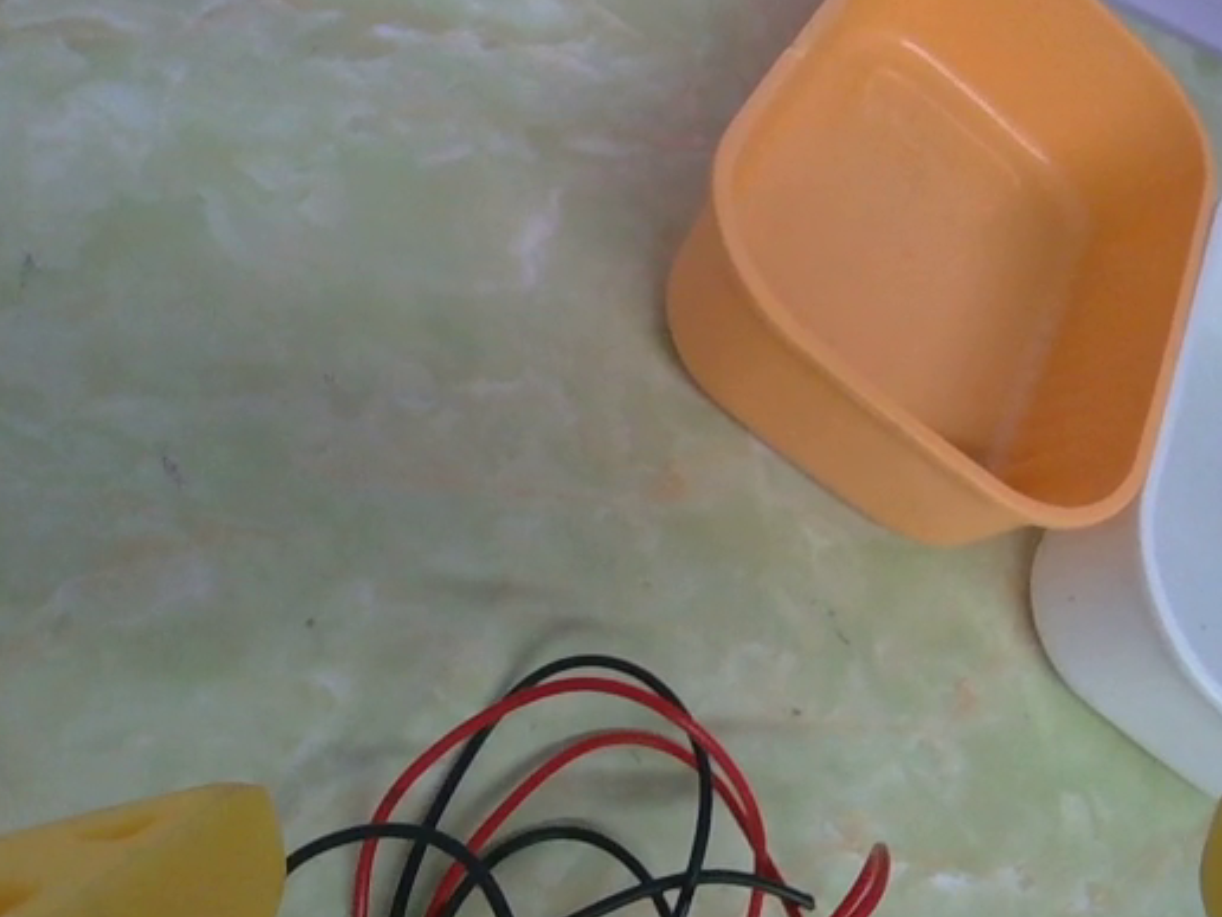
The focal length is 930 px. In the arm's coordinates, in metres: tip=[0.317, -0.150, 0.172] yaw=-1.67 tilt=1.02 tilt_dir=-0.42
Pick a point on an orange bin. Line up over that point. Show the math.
Orange bin: pixel (936, 268)
Where the gripper would land: (460, 846)
Offset right in the image ≈ 0.158 m
Offset up in the image ≈ 0.223 m
Image right, in the arm's axes = (cos(yaw), sin(yaw)) = (cos(-1.67), sin(-1.67)) = (-0.099, -0.995)
Image up, in the arm's axes = (-sin(yaw), cos(yaw)) = (0.995, -0.099)
Move = offset right * image right + offset up * image up = 0.158 * (-0.099, -0.995) + 0.223 * (0.995, -0.099) = (0.206, -0.179) m
Goal = tip + move = (0.317, -0.150) + (0.206, -0.179) = (0.523, -0.329) m
Distance to move = sqrt(0.206^2 + (-0.179)^2) = 0.273 m
Lined up already (within 0.02 m)? 0.273 >= 0.02, so no
